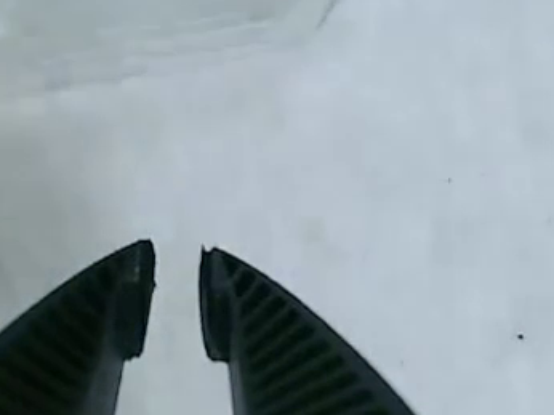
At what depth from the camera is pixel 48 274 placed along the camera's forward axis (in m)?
0.190

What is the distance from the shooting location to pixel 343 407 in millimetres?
99

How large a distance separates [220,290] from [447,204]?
0.285ft

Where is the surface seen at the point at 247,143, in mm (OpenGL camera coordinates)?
(-8, 17, -191)

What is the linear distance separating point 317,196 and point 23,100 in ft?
0.272

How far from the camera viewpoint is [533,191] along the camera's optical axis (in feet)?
0.636

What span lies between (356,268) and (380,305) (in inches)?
0.44

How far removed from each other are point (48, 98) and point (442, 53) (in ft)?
0.342

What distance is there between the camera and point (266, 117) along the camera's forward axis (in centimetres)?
19.2

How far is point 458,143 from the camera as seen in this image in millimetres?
193

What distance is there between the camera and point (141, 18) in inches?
7.48

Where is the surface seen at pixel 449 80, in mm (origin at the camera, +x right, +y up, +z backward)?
(44, 33, -193)

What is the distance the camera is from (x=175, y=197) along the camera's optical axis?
0.191 meters

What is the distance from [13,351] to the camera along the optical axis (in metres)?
0.102

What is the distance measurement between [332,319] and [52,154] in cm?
8.6

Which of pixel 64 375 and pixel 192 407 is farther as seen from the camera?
pixel 192 407

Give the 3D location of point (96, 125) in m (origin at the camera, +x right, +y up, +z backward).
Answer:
(-0.048, 0.022, -0.190)

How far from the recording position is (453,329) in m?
0.194

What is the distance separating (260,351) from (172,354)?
86 mm

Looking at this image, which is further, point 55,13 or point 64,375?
point 55,13

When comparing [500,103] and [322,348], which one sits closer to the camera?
[322,348]
